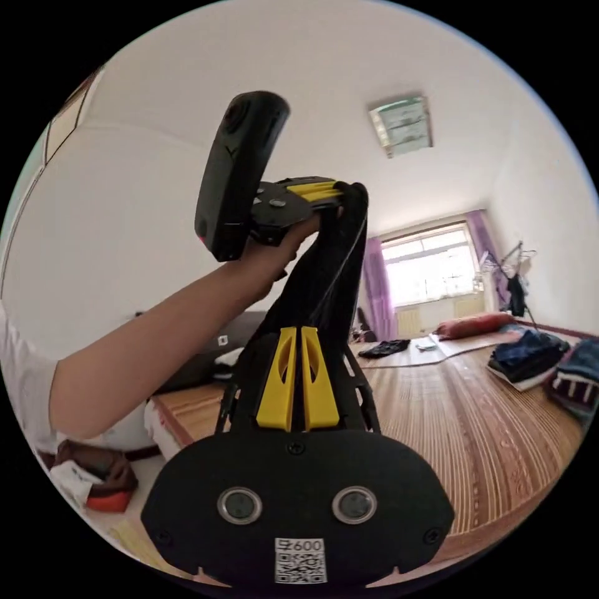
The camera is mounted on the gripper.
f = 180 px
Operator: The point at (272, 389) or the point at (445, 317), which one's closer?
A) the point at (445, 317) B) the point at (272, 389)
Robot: B)
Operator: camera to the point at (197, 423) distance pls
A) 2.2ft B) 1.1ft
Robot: A)
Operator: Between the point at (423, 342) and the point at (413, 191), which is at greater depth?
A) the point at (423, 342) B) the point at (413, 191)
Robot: B)
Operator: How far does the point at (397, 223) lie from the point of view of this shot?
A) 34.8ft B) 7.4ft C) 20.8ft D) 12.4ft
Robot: D)
